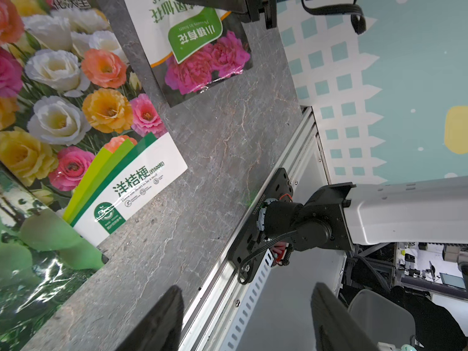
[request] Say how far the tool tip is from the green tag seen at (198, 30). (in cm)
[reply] about 25.2cm
